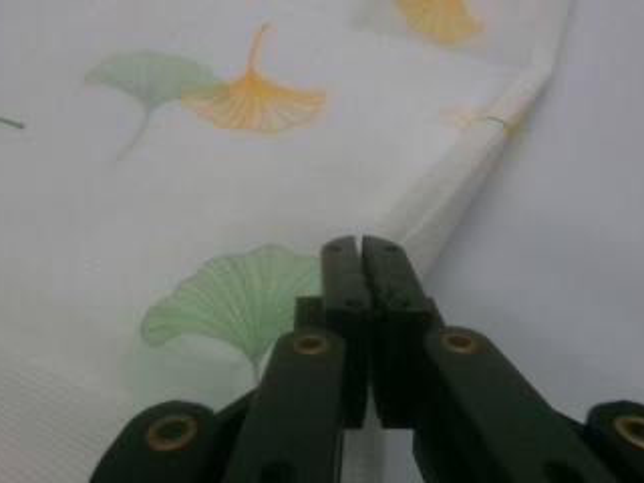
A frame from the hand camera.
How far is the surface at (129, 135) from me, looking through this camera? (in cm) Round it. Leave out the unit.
19
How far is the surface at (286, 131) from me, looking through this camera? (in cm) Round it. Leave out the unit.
19
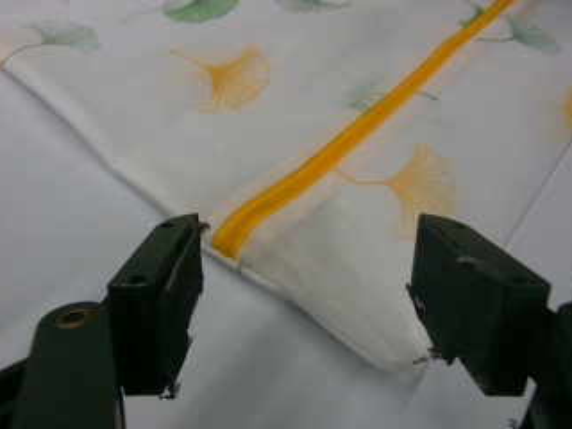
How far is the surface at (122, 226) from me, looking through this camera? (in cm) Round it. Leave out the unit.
17
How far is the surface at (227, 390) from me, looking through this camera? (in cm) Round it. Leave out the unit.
13
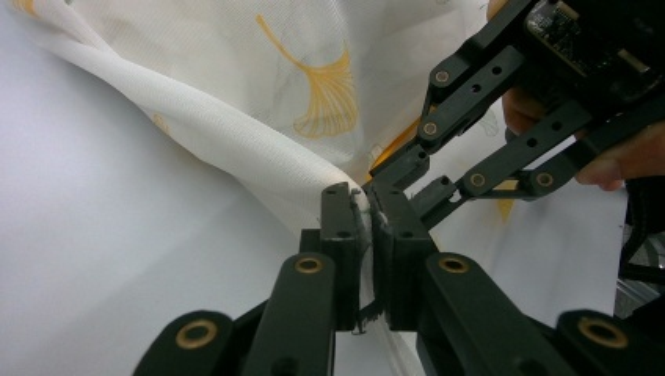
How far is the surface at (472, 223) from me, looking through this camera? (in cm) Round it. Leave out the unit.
24
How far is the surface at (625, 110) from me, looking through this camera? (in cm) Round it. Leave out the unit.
14
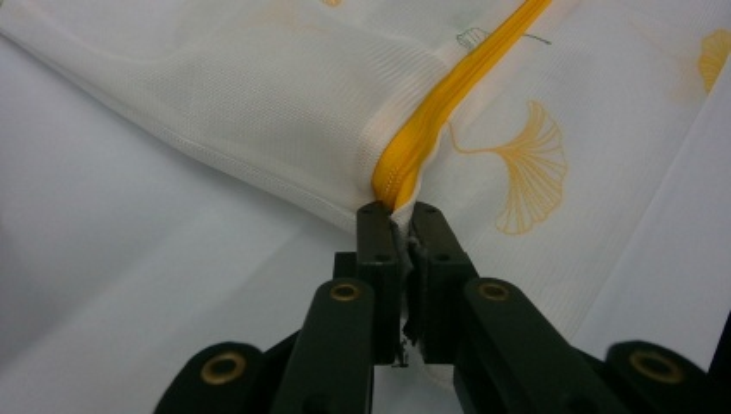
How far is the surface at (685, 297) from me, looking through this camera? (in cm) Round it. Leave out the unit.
14
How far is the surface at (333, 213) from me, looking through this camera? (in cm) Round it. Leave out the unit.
12
